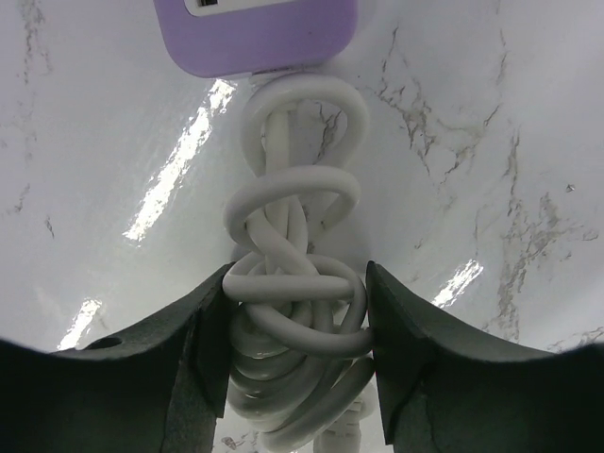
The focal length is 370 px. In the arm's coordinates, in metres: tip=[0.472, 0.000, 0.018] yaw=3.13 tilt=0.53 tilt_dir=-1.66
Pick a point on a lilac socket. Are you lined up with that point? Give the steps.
Lilac socket: pixel (298, 32)
Where the gripper would land: (303, 274)
Error right in the image ≈ -0.001 m
Error up in the image ≈ 0.084 m
Image right, in the arm's axes = (cos(yaw), sin(yaw)) = (cos(3.13), sin(3.13)) = (-1.000, 0.012)
Image up, in the arm's axes = (-sin(yaw), cos(yaw)) = (-0.012, -1.000)
Move = error right · image right + error up · image up = -0.001 · (-1.000, 0.012) + 0.084 · (-0.012, -1.000) = (0.000, -0.084) m
New position = tip + move = (0.472, 0.000) + (0.000, -0.084) = (0.472, -0.084) m
Length of the move = √(0.000² + (-0.084)²) = 0.084 m
Lined up (within 0.02 m)? 0.084 ≥ 0.02, so no
